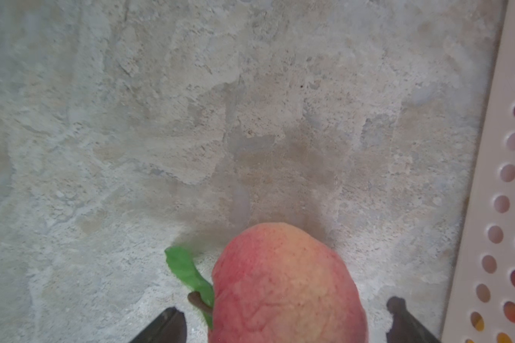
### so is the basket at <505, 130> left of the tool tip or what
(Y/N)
N

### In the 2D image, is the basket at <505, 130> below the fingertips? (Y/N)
N.

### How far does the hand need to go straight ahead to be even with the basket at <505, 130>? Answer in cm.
Close to 5.9 cm.

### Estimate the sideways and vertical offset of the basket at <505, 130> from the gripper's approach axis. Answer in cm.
Move the gripper 10.7 cm right and 4.7 cm up.

